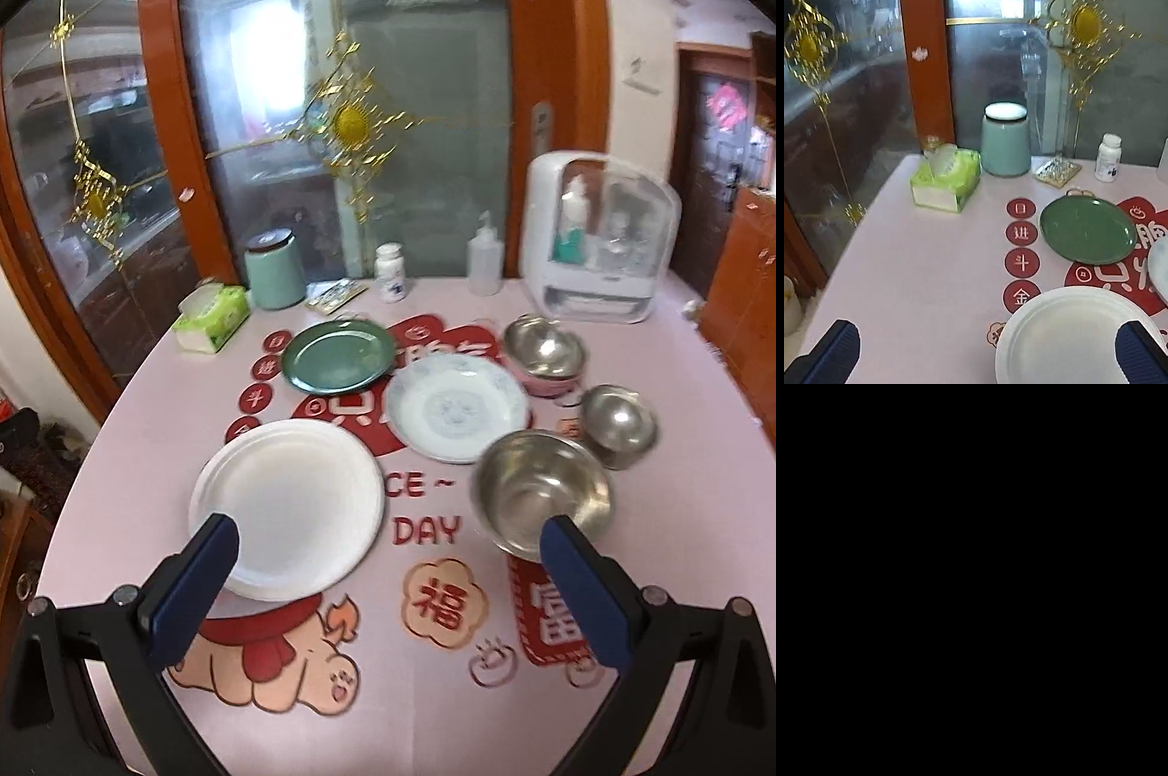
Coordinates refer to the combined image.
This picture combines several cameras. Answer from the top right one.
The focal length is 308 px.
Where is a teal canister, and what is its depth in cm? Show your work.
Position in the image: (1005, 140)
Edge pixels: (980, 139), (1029, 139)
Apparent size = 1029 - 980 = 49 px
Actual size: about 10.2 cm
Distance from the camera = focal length * actual size / apparent size = 308 * 10.2 / 49 = 64.1 cm
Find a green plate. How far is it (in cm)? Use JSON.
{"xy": [1088, 229], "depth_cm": 52.5}
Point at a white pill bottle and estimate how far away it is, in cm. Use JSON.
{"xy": [1109, 158], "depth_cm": 60.0}
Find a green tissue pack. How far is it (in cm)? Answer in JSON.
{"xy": [944, 182], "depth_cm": 55.2}
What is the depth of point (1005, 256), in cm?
49.5
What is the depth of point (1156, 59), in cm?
54.3
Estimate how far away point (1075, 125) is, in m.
0.695
